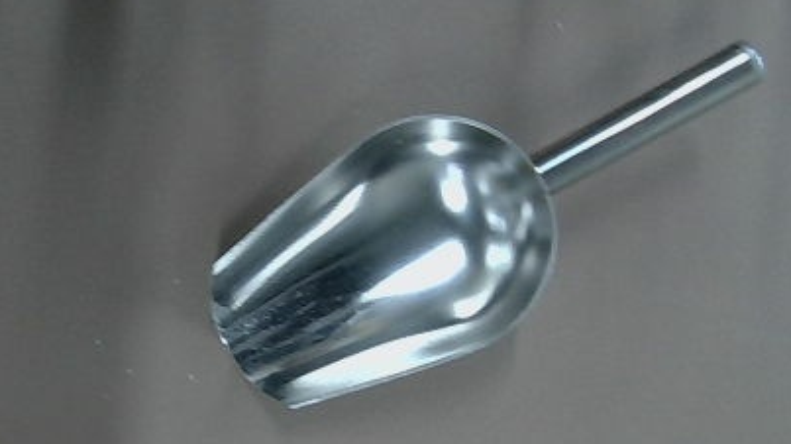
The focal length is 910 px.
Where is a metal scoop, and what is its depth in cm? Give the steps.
Location: (411, 254)
Opposite edges: (434, 116), (547, 279)
Span in pixels = √((547 - 434)² + (279 - 116)²) = 198 px
Physical span ≈ 7.9 cm
Depth = focal length · physical span / span in pixels = 910 · 7.9 / 198 = 36.3 cm
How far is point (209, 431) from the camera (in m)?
0.403
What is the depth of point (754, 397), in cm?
41.0
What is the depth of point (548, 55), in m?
0.401
